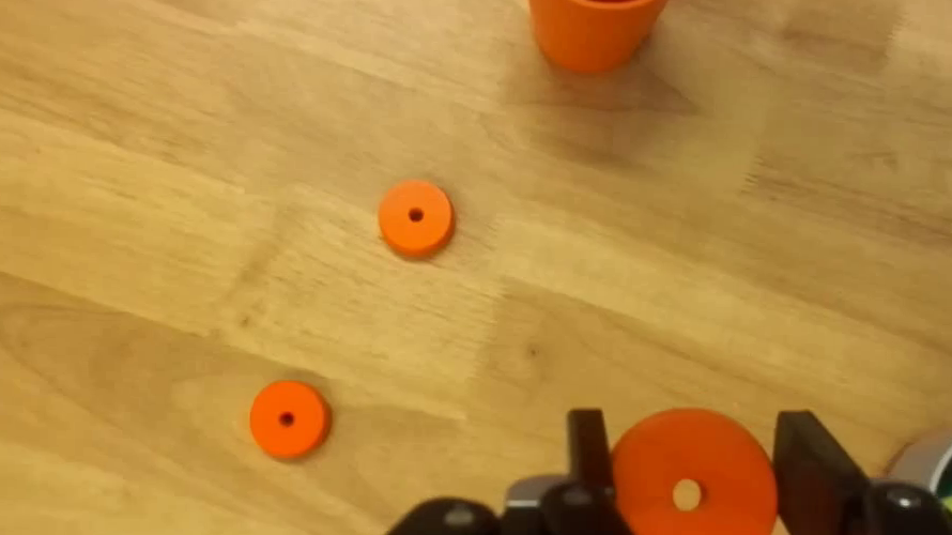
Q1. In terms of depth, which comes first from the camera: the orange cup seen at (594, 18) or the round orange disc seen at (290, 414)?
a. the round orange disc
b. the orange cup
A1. b.

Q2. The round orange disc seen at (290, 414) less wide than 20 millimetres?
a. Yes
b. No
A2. b.

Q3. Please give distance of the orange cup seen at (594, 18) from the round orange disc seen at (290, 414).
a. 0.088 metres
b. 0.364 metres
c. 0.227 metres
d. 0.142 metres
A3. c.

